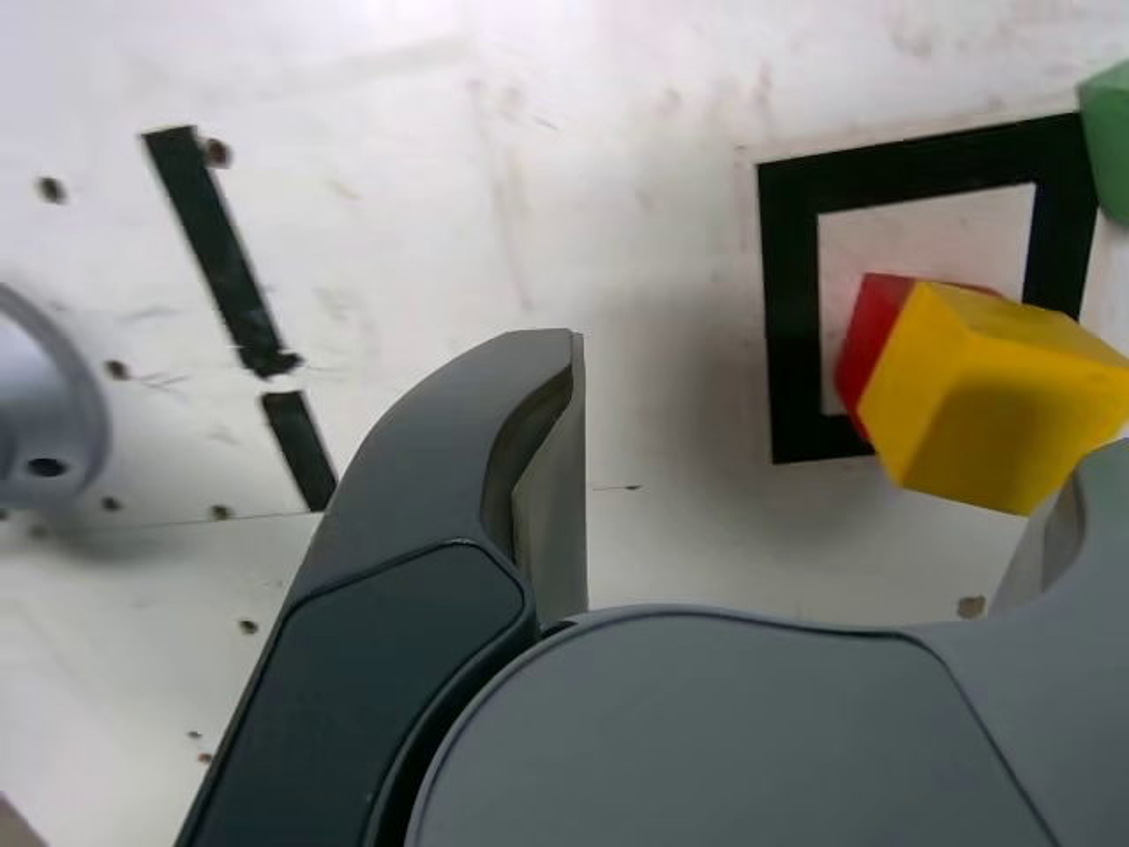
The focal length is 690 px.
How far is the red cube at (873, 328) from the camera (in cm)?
22.2
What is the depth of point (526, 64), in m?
0.197
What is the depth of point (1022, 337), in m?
0.148
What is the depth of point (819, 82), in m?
0.190
